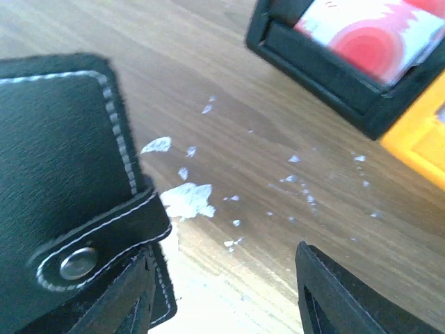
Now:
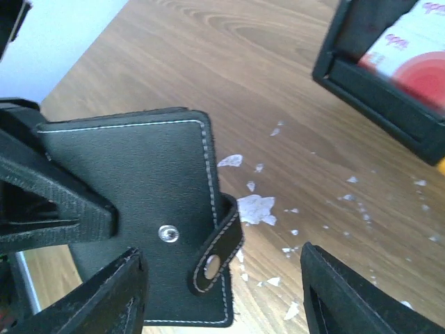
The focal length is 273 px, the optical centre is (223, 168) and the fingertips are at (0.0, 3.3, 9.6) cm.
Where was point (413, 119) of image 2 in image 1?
[355, 90]
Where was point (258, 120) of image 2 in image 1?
[186, 95]
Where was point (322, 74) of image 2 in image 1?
[257, 39]
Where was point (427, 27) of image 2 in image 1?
out of view
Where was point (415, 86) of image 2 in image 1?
[354, 55]
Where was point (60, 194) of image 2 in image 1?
out of view
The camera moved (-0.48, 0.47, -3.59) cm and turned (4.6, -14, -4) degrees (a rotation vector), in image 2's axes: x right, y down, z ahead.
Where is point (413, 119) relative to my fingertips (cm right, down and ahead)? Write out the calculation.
Match in image 1: (355, 90)
Lens distortion: small
Corrected for the turn = (355, 90) rotated by (-4.6, 14, 4) degrees = (452, 115)
Parallax in x = 452 - 413 = 39 px
Pixels from centre = 452 - 223 = 229 px
Depth = (focal length · move right - pixels from centre · move ahead) / parallax = (273 · (-0.48) - 229 · (-3.59)) / 39 = (-131.04 - (-822.11)) / 39 = 691.07 / 39 = 17.7 cm
Right of the camera ≈ 12.5 cm
Down from the camera ≈ -3.2 cm
From the fingertips = (right, down, depth) - fingertips = (12.5, -3.2, 17.7) - (0.0, 3.3, 9.6) = (12.5, -6.5, 8.1) cm
Is that point where the fingertips would close? no
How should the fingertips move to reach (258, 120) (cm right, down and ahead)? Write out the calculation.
Match in image 1: (186, 95)
Lens distortion: small
Corrected for the turn = (186, 95) rotated by (-4.6, 14, 4) degrees = (257, 118)
Parallax in y = 118 - 120 = -2 px, too small to triangulate
Estimated depth ≈ 28.1 cm
Right of the camera = (x - centre x) · depth / focal length = (258 - 223) · 28.1 / 273 = 3.6 cm
Down from the camera = (y - centre y) · depth / focal length = (120 - 168) · 28.1 / 273 = -4.9 cm
From the fingertips = (right, down, depth) - fingertips = (3.6, -4.9, 28.1) - (0.0, 3.3, 9.6) = (3.6, -8.2, 18.5) cm
Is that point where the fingertips would close? no
